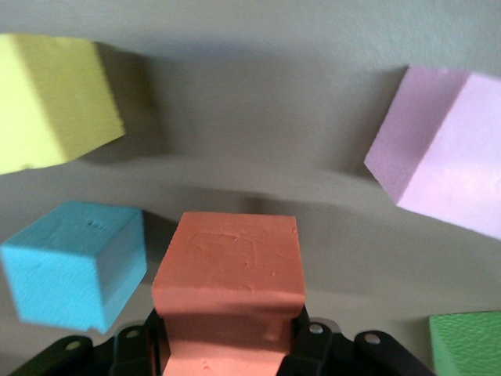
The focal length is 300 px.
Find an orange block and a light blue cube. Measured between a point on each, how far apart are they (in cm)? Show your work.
Orange block: pixel (228, 291), depth ≈ 11.8 cm
Light blue cube: pixel (75, 264), depth ≈ 17.0 cm
Offset across the image ≈ 9.1 cm
Depth offset = 17.0 - 11.8 = 5.2 cm
Total distance = √(offset across the image² + depth offset²) = √(9.1² + 5.2²) = 10.5 cm
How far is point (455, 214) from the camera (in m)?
0.131
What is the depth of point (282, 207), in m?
0.206
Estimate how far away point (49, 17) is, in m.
0.174
